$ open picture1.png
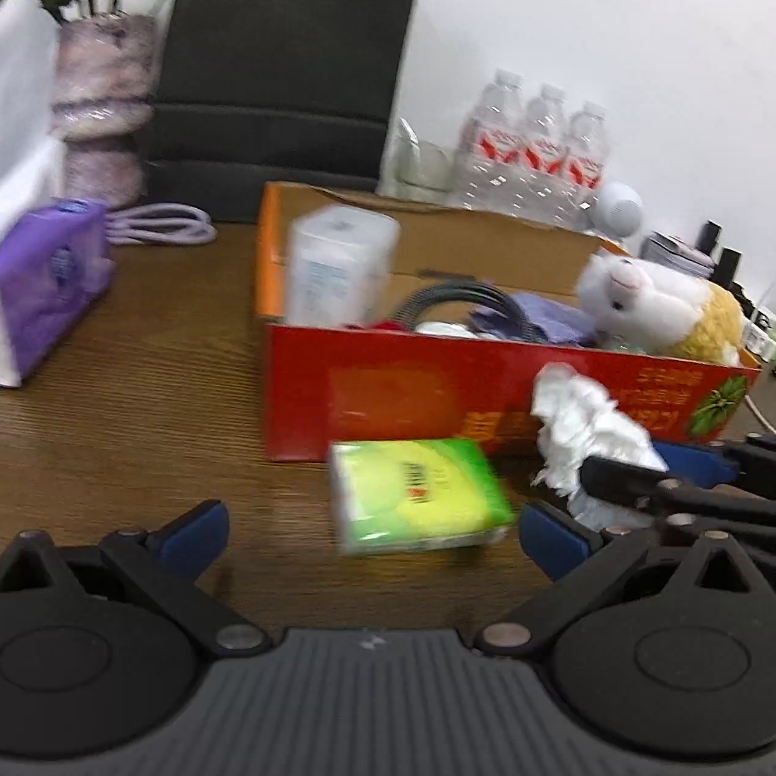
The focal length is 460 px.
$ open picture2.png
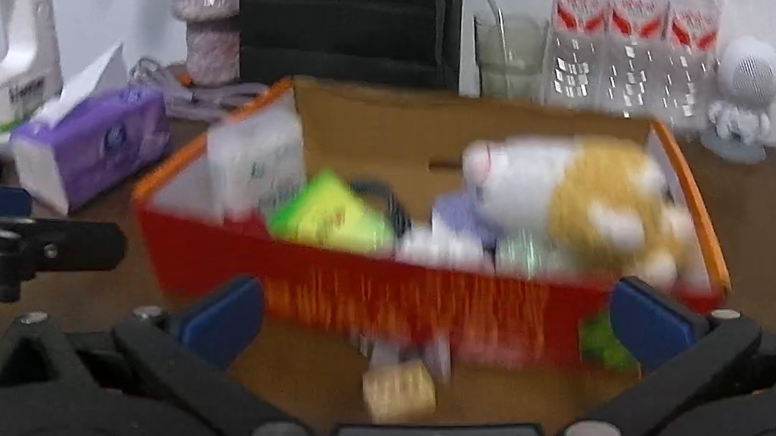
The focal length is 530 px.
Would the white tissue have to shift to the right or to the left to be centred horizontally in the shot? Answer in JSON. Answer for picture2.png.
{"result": "right"}
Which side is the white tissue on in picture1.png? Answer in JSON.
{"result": "right"}
